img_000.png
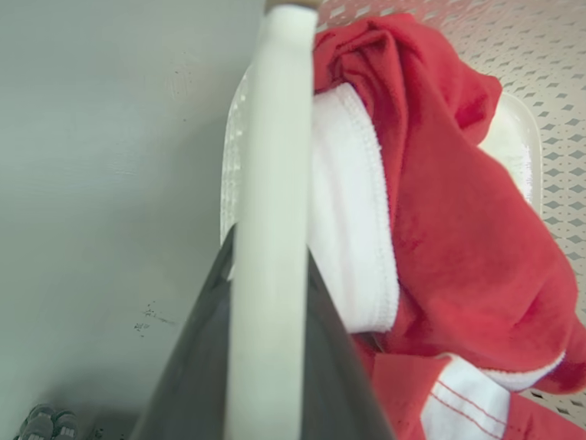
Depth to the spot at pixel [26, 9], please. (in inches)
10.4 in.
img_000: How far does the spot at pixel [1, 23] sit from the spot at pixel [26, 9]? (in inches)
0.9 in.
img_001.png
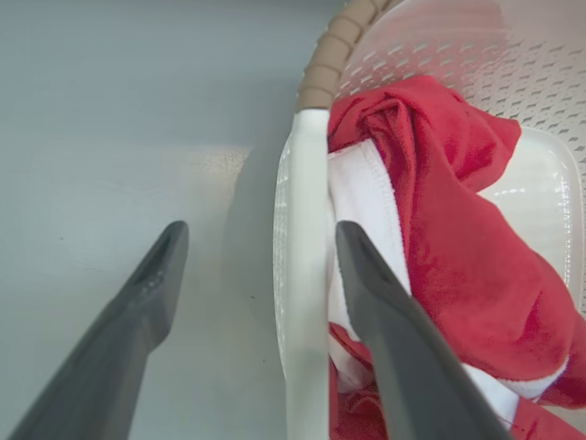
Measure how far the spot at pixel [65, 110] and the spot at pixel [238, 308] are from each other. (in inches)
6.5 in.
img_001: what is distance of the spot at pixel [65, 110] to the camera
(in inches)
8.6 in.
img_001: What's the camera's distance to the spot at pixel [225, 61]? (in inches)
9.7 in.
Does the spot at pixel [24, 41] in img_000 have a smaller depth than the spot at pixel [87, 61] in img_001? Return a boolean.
False
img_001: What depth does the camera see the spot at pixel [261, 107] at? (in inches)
9.9 in.
